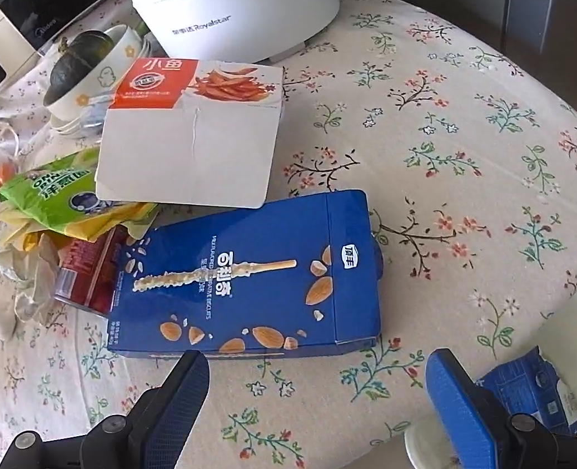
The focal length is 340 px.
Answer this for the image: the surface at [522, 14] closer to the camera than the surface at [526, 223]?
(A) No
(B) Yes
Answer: (A) No
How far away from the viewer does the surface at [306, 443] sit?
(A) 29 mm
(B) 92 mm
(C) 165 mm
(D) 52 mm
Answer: (C) 165 mm
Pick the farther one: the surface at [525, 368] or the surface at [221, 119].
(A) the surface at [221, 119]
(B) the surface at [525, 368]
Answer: (B) the surface at [525, 368]
